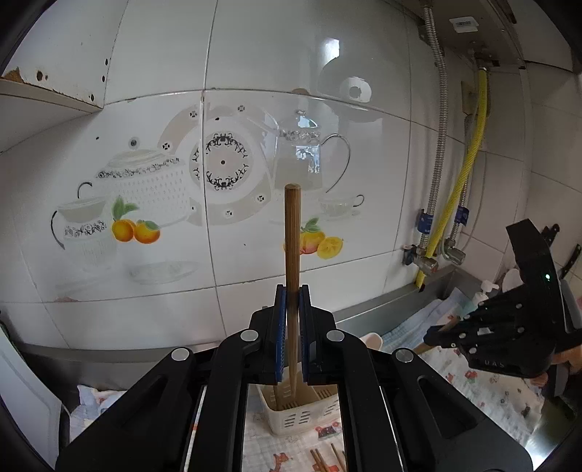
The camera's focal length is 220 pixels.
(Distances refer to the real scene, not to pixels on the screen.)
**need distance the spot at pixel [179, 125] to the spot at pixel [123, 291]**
Approximately 22.8 cm.

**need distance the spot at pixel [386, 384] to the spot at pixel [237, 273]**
Approximately 25.9 cm.

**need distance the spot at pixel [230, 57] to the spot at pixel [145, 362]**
Approximately 44.4 cm.

